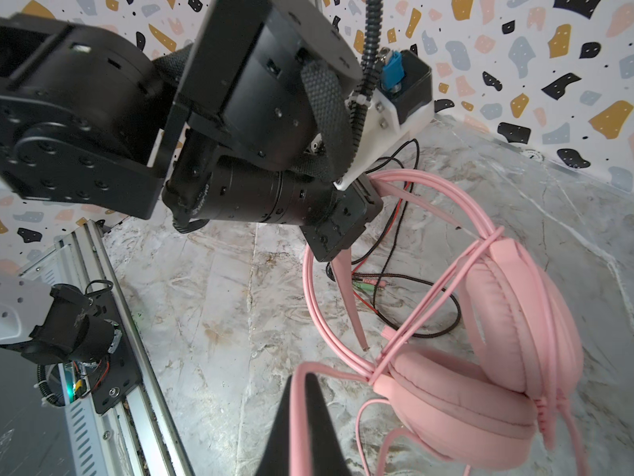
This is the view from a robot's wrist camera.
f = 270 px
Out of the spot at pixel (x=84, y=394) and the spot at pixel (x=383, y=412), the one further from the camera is the spot at pixel (x=84, y=394).
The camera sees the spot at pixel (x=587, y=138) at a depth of 18.2 in.
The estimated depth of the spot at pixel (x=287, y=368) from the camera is 15.0 in.
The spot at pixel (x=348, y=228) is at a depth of 8.2 in.
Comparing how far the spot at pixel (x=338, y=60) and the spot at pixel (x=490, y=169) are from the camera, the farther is the spot at pixel (x=490, y=169).
